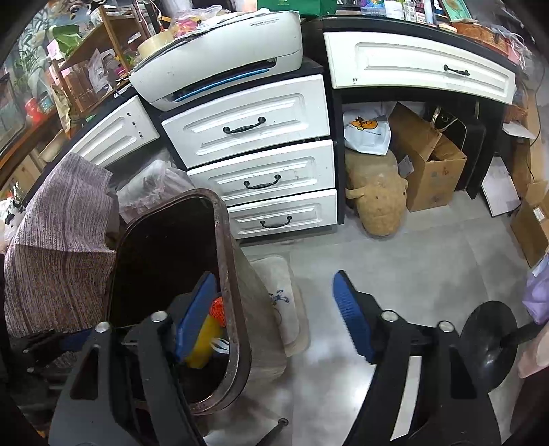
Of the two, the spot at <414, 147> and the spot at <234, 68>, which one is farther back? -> the spot at <414, 147>
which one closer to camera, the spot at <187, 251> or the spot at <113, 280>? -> the spot at <113, 280>
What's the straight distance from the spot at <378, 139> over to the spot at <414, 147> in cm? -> 15.1 cm
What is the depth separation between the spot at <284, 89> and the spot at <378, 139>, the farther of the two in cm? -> 23.5 cm
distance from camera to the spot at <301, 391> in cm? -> 49.5 cm
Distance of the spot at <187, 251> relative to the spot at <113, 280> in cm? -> 16.3 cm
